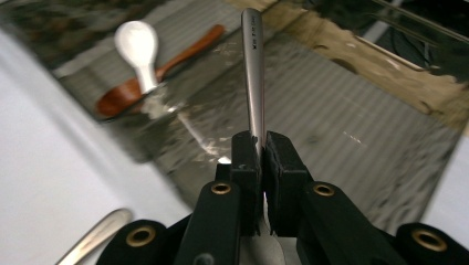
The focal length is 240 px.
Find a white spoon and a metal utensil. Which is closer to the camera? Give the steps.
White spoon: at (135, 38), depth ~ 27.7 cm
Metal utensil: at (117, 218), depth ~ 19.4 cm
Compare the depths: 19.4 < 27.7
Closer to the camera: metal utensil
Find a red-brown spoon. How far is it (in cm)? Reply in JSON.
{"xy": [121, 96], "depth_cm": 24.0}
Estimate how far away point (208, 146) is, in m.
0.232
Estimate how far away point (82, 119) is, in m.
0.245
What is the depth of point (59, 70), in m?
0.277
